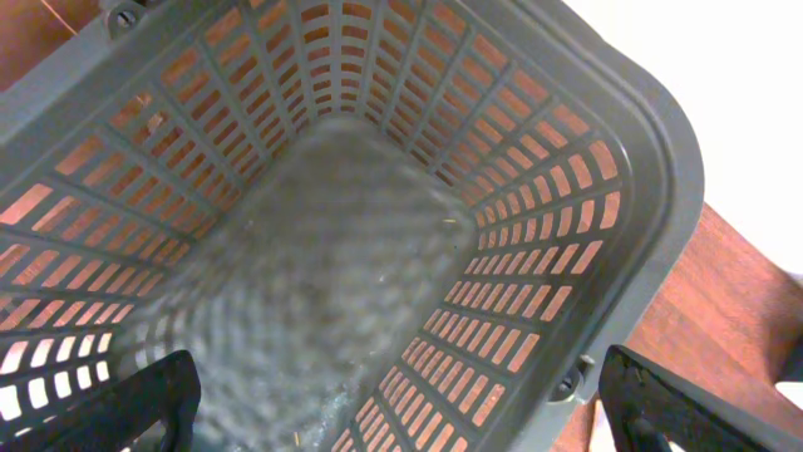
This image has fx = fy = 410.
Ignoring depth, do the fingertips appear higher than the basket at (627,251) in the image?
no
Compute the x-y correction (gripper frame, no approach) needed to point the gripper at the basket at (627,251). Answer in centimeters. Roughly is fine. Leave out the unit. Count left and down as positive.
[-13, 4]
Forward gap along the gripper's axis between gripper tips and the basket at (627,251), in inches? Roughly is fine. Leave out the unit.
5
